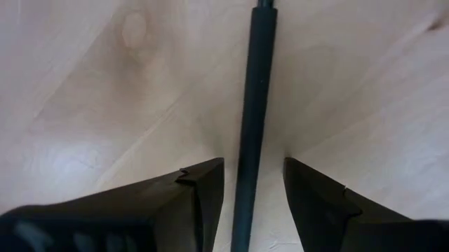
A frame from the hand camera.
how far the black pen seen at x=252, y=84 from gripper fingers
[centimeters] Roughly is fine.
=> About 4 cm.
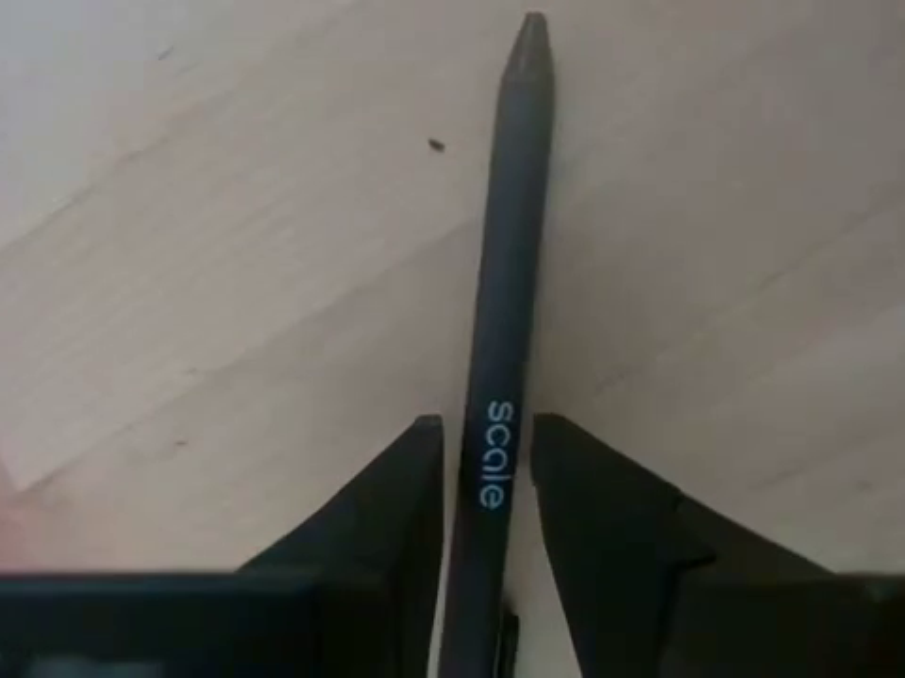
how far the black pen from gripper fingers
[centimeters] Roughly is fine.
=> About 3 cm.
